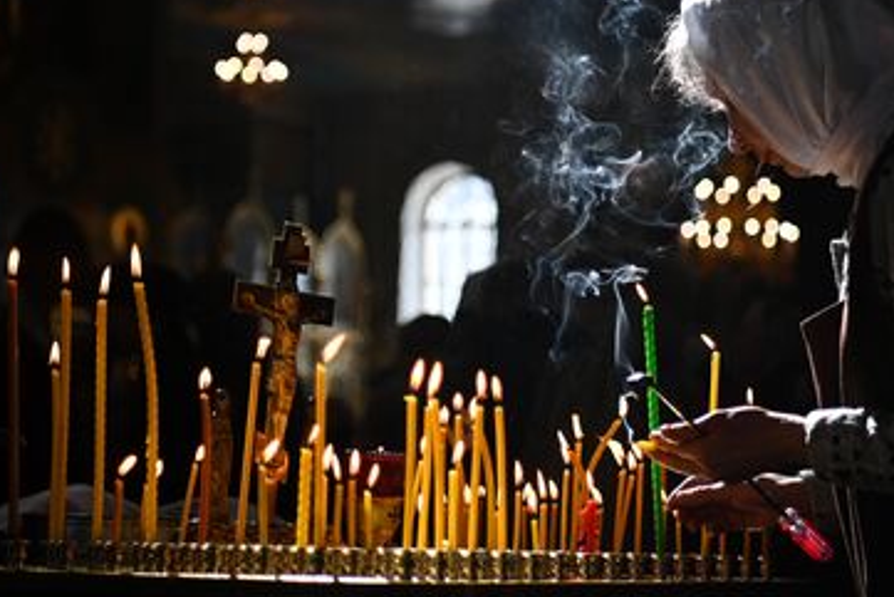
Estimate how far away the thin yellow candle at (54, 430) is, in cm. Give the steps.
Edges: (54, 341), (54, 541)
True size ≈ 27.3 cm
Apparent size = 541 - 341 = 200 px
Focal length ≈ 2080 px
Depth = focal length * true size / apparent size = 2080 * 27.3 / 200 = 283.9 cm
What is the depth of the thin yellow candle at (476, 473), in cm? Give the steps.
Edges: (477, 399), (475, 550)
True size ≈ 22.0 cm
Apparent size = sqrt((477 - 475)^2 + (550 - 399)^2) = 151 px
Depth = focal length * true size / apparent size = 2080 * 22.0 / 151 = 303.0 cm
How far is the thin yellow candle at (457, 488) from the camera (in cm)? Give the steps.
Edges: (457, 441), (454, 550)
True size ≈ 15.7 cm
Apparent size = sqrt((457 - 454)^2 + (550 - 441)^2) = 109 px
Depth = focal length * true size / apparent size = 2080 * 15.7 / 109 = 299.6 cm
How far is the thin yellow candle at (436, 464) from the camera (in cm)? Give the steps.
Edges: (433, 363), (438, 546)
True size ≈ 26.2 cm
Apparent size = sqrt((438 - 433)^2 + (546 - 363)^2) = 183 px
Depth = focal length * true size / apparent size = 2080 * 26.2 / 183 = 297.8 cm
